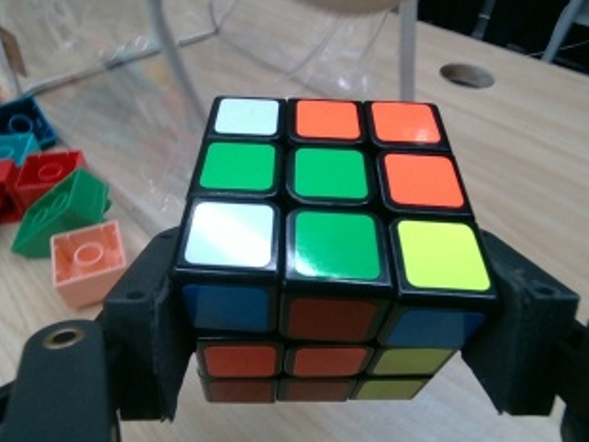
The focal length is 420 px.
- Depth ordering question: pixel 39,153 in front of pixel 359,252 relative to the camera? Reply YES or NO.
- NO
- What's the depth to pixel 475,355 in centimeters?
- Approx. 8.0 cm
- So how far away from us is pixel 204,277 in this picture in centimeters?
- Approx. 6.6 cm
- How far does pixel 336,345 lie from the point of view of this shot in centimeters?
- Approx. 8.0 cm
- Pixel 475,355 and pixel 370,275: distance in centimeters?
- Approx. 3.0 cm
